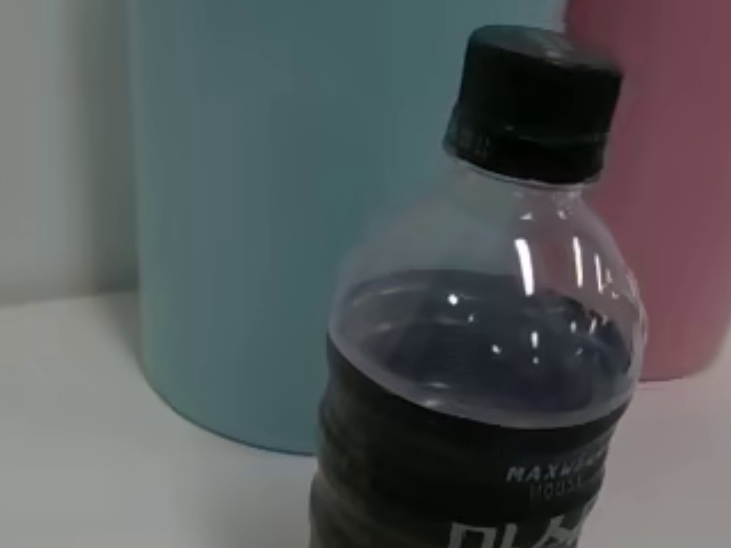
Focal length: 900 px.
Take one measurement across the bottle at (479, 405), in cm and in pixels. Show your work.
True size ≈ 6.1 cm
Edge pixels: (331, 356), (606, 448)
Size in pixels = √((606 − 331)² + (448 − 356)²) = 290 px
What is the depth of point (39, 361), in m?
0.38
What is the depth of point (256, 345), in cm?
32.5
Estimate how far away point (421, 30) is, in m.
0.27
